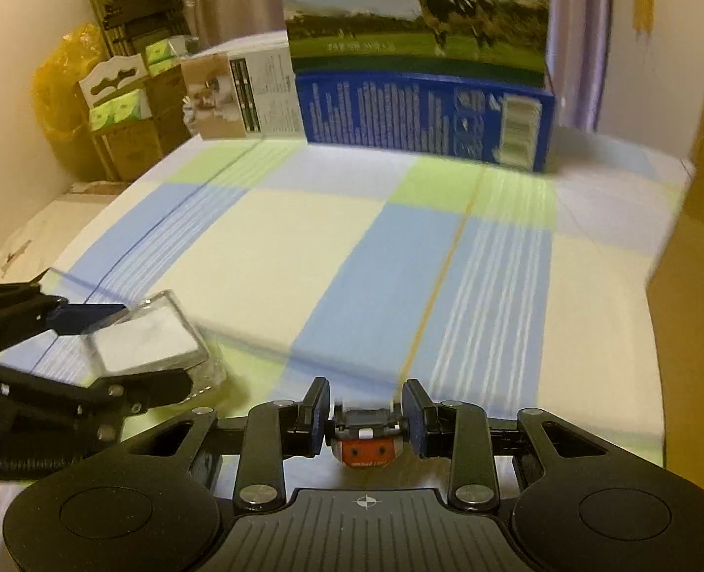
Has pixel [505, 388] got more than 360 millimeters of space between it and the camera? No
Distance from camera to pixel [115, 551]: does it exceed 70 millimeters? No
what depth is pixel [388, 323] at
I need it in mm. 224 millimeters
